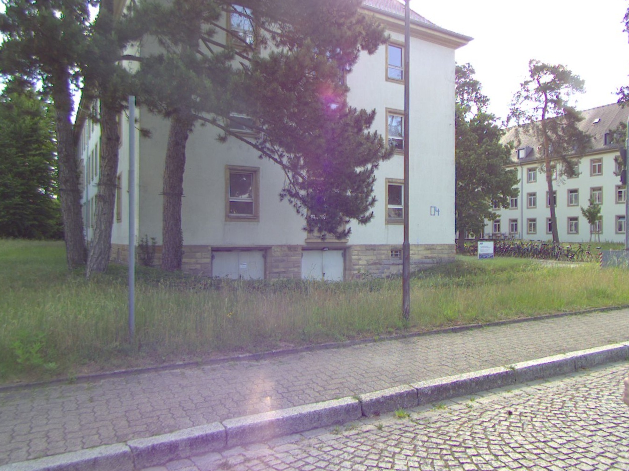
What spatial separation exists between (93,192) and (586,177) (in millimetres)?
62061

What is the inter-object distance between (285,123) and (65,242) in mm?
7552

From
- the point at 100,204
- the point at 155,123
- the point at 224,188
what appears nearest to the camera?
the point at 100,204

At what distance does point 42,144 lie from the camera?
151ft

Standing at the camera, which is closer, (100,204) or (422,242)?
(100,204)

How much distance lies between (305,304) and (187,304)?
1.87m

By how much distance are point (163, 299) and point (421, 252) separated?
63.8ft

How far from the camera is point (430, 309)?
7.82 m

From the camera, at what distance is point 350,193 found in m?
13.5

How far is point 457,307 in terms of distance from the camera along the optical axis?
8070 mm

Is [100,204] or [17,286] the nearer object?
[17,286]

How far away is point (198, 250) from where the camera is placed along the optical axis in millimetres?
18565

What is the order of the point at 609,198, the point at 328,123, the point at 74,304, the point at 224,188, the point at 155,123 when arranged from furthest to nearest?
the point at 609,198
the point at 224,188
the point at 155,123
the point at 328,123
the point at 74,304

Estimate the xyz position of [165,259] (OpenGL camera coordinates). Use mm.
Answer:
(-4623, -709, -14349)

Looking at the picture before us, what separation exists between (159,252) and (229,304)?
762 centimetres

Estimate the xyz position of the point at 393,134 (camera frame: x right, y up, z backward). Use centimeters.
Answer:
(409, 507, -2399)

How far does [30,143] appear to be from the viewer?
143ft

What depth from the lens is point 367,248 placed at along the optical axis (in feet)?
74.8

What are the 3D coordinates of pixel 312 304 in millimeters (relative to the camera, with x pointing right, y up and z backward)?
(-28, -1102, -7717)

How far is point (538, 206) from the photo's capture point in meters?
64.5

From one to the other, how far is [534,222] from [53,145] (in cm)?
6451

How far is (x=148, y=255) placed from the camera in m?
17.6

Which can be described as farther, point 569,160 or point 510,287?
point 569,160
